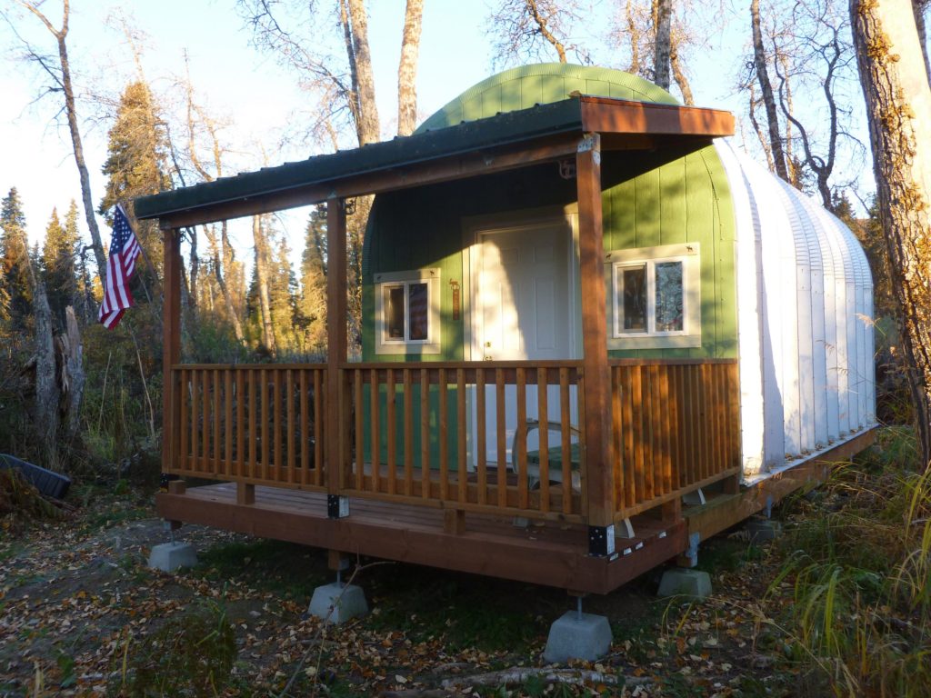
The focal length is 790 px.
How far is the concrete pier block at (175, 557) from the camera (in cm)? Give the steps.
Endpoints: (148, 560), (196, 553)
Physical size ≈ 39.0 cm
Size in pixels = √((196 − 148)² + (560 − 553)²) = 49 px
Distance from the camera = focal length × physical size / size in pixels = 790 × 39.0 / 49 = 628.8 cm
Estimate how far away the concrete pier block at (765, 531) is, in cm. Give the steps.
Endpoints: (746, 529), (781, 529)
Physical size ≈ 27.5 cm
Size in pixels = 781 − 746 = 35 px
Distance from the camera = focal length × physical size / size in pixels = 790 × 27.5 / 35 = 620.7 cm
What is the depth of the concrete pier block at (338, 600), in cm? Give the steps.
Endpoints: (309, 606), (367, 606)
Physical size ≈ 38.5 cm
Size in pixels = 367 − 309 = 58 px
Distance from the camera = focal length × physical size / size in pixels = 790 × 38.5 / 58 = 524.4 cm
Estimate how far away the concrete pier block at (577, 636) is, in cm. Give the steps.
Endpoints: (547, 638), (612, 637)
Physical size ≈ 34.8 cm
Size in pixels = √((612 − 547)² + (638 − 637)²) = 65 px
Distance from the camera = focal length × physical size / size in pixels = 790 × 34.8 / 65 = 423.0 cm
